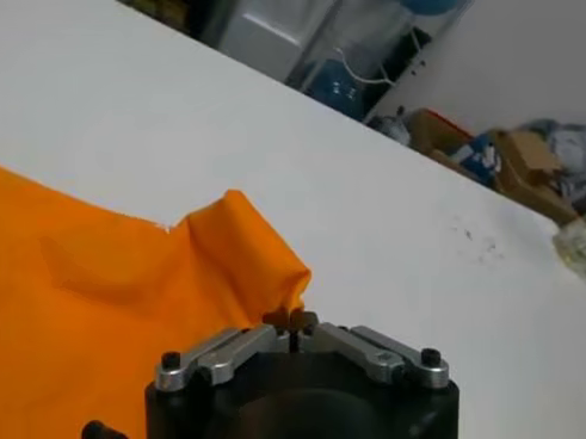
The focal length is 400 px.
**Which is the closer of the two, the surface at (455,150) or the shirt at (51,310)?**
The shirt at (51,310) is closer.

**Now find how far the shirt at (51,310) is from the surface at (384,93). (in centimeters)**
My estimate is 166.4 centimeters.

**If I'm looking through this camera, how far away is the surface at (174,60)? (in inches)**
It's about 18.2 inches away.

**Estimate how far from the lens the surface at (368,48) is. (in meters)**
Roughly 1.865 meters from the viewpoint.

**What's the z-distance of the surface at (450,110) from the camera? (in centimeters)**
That's 213.8 centimeters.

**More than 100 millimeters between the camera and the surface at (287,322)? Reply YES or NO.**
YES.

